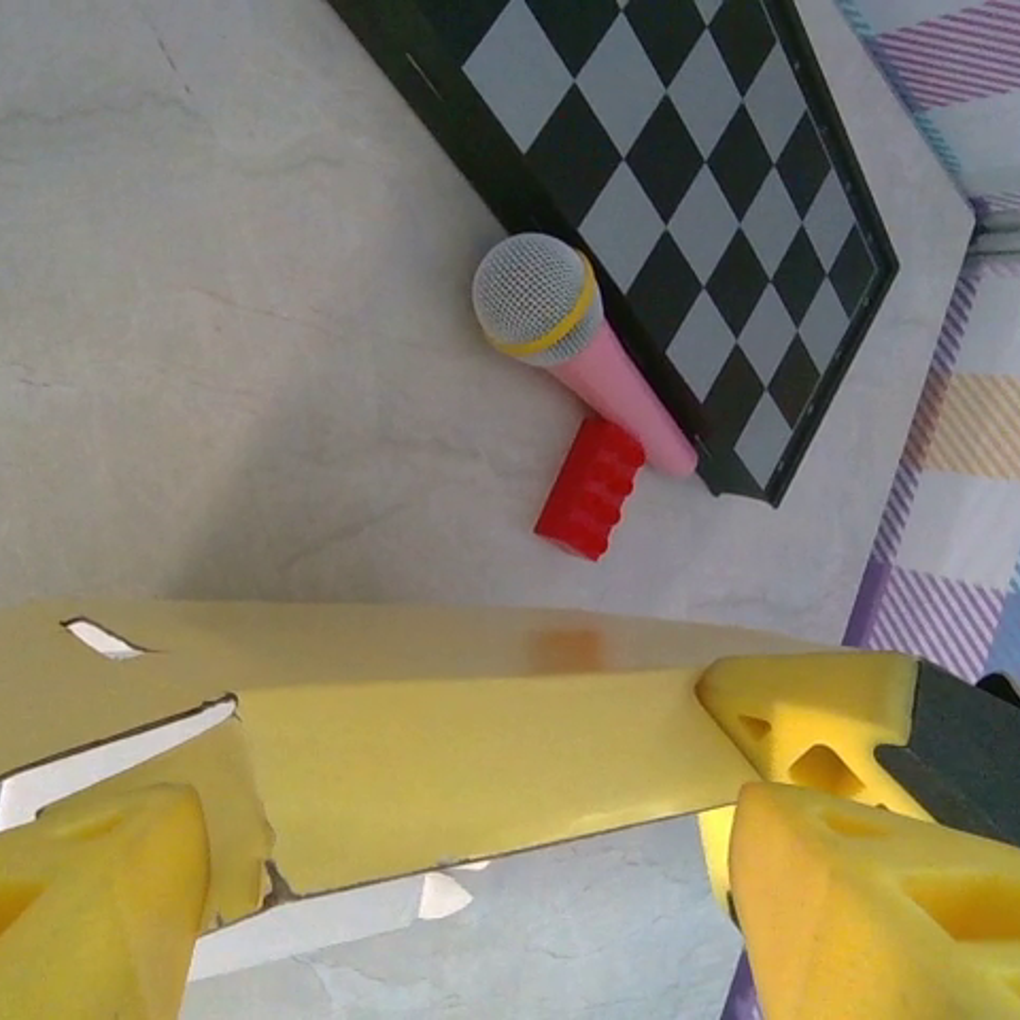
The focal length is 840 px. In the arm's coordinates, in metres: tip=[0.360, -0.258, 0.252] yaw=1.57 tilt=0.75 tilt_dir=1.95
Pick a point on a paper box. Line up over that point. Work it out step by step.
Paper box: at (474, 725)
Where the gripper would land: (359, 759)
Offset right in the image ≈ 0.022 m
Offset up in the image ≈ -0.003 m
Image right, in the arm's axes = (cos(yaw), sin(yaw)) = (cos(1.57), sin(1.57)) = (0.001, 1.000)
Image up, in the arm's axes = (-sin(yaw), cos(yaw)) = (-1.000, 0.001)
Move = offset right × image right + offset up × image up = 0.022 × (0.001, 1.000) + (-0.003) × (-1.000, 0.001) = (0.003, 0.022) m
Target = tip + move = (0.360, -0.258) + (0.003, 0.022) = (0.363, -0.236) m
Length of the move = √(0.003² + 0.022²) = 0.022 m
Already lined up (within 0.02 m)? 0.022 ≥ 0.02, so no
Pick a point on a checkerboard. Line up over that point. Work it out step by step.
Checkerboard: at (687, 192)
Where the gripper would land: (359, 759)
Offset right in the image ≈ 0.285 m
Offset up in the image ≈ 0.121 m
Image right, in the arm's axes = (cos(yaw), sin(yaw)) = (cos(1.57), sin(1.57)) = (0.001, 1.000)
Image up, in the arm's axes = (-sin(yaw), cos(yaw)) = (-1.000, 0.001)
Move = offset right × image right + offset up × image up = 0.285 × (0.001, 1.000) + 0.121 × (-1.000, 0.001) = (-0.121, 0.285) m
Target = tip + move = (0.360, -0.258) + (-0.121, 0.285) = (0.239, 0.027) m
Length of the move = √((-0.121)² + 0.285²) = 0.310 m
Already lined up (within 0.02 m)? 0.310 ≥ 0.02, so no
